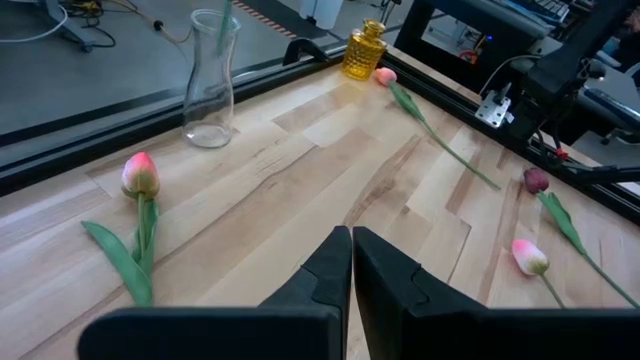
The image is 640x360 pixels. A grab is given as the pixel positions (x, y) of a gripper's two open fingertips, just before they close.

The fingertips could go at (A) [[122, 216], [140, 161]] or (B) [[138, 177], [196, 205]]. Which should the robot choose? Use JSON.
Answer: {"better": "A", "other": "finger_hits_object"}

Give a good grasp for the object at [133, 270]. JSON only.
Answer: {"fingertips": [[102, 195], [175, 181]]}

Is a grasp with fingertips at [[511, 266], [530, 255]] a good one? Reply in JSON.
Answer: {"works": true}

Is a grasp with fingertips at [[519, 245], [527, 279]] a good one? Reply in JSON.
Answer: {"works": true}

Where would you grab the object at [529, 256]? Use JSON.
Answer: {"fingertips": [[507, 238], [542, 286]]}

